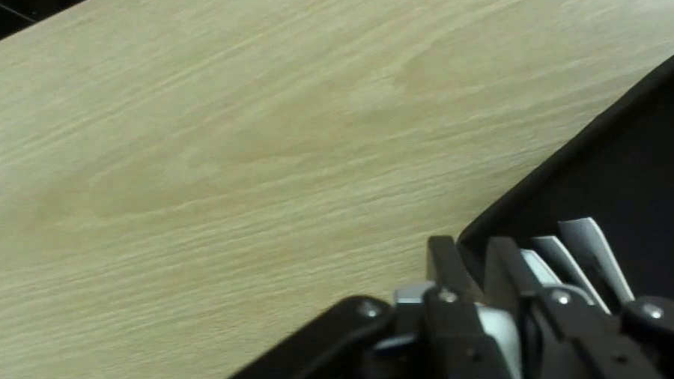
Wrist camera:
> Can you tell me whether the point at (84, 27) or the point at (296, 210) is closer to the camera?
point at (296, 210)
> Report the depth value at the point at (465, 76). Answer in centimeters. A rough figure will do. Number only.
32
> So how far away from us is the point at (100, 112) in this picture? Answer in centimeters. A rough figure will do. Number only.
40
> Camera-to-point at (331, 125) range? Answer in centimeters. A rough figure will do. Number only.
34
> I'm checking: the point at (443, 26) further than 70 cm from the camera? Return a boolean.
false
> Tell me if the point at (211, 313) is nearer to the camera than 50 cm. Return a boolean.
true
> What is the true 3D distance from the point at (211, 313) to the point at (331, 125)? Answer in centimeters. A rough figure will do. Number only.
15
